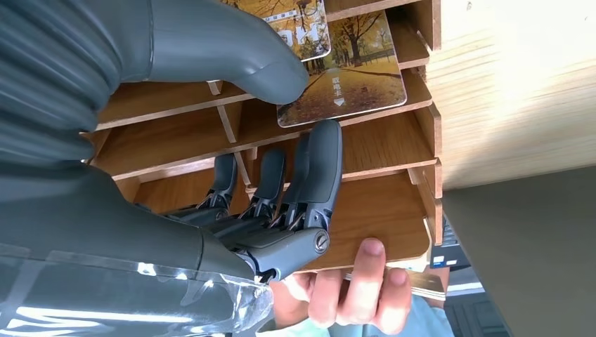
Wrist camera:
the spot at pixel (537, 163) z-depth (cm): 30.6
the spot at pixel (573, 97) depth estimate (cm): 24.8
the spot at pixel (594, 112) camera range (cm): 25.9
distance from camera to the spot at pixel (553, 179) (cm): 32.0
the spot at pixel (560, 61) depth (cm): 22.5
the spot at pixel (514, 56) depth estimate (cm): 22.2
